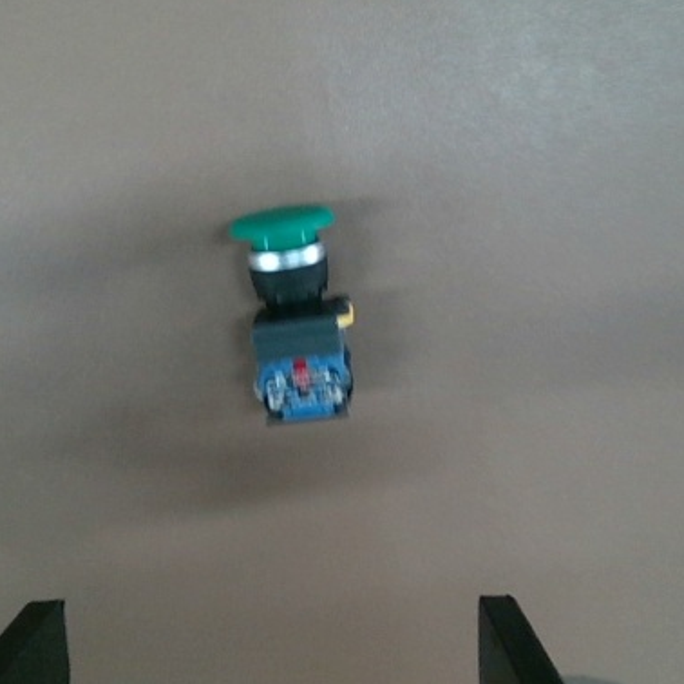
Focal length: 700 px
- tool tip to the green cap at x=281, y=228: 134 mm
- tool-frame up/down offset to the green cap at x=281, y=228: up: 94 mm
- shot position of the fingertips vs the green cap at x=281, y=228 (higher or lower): lower
